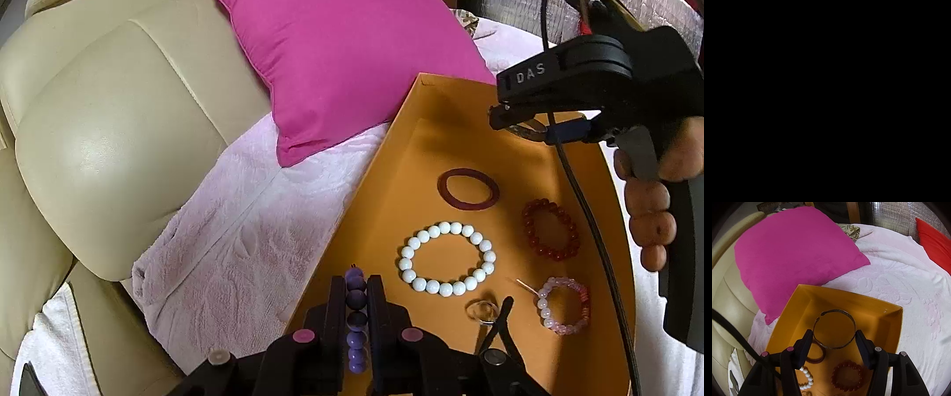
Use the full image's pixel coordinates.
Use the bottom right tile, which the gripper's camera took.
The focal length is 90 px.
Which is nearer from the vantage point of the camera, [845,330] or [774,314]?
[845,330]

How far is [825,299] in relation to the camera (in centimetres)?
19.4

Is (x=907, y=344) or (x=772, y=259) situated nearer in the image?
(x=907, y=344)

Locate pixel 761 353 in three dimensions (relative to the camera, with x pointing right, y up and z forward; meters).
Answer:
(-0.228, -0.146, 0.197)

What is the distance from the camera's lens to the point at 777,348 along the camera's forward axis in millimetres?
157

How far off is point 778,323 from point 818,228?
0.871ft

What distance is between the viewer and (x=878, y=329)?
0.16 m

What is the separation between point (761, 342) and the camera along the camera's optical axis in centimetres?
21.0

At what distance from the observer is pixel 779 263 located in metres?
0.17

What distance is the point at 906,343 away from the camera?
13.1 centimetres

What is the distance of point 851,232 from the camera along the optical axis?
25.4 cm

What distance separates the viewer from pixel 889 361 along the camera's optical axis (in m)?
0.06

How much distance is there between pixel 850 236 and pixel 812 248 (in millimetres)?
195

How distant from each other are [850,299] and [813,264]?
12.3 centimetres

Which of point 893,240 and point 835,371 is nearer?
point 835,371

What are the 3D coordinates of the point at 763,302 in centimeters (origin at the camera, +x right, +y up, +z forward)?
(-17.1, 1.0, 18.0)

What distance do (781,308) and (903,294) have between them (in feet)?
1.05

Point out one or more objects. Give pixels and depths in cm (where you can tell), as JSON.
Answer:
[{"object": "magenta pillow", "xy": [792, 251], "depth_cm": 17.1}, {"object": "orange tray", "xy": [886, 312], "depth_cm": 13.5}, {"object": "red cushion", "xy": [934, 245]}, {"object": "red bead bracelet", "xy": [847, 376]}, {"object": "metal cuff bangle", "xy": [834, 329]}]
